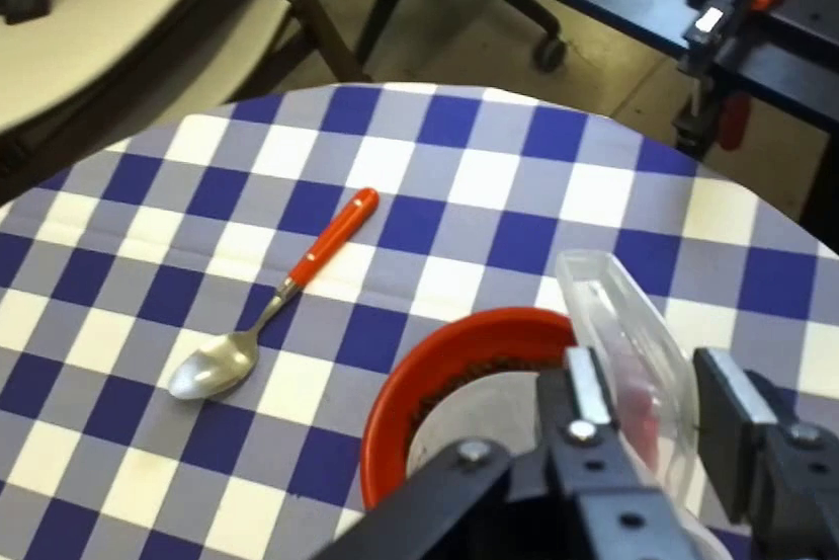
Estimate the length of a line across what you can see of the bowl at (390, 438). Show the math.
True size ≈ 13.2 cm
Edge pixels: (361, 452), (546, 310)
Size in pixels = √((546 - 361)² + (452 - 310)²) = 233 px
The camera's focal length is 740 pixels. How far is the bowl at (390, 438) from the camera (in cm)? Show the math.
Depth = focal length × true size / size in pixels = 740 × 13.2 / 233 = 41.9 cm
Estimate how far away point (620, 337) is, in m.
0.191
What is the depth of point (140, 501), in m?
0.495
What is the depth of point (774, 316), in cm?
45.2
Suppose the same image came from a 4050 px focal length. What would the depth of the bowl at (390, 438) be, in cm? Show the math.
Depth = focal length × true size / size in pixels = 4050 × 13.2 / 233 = 229.4 cm
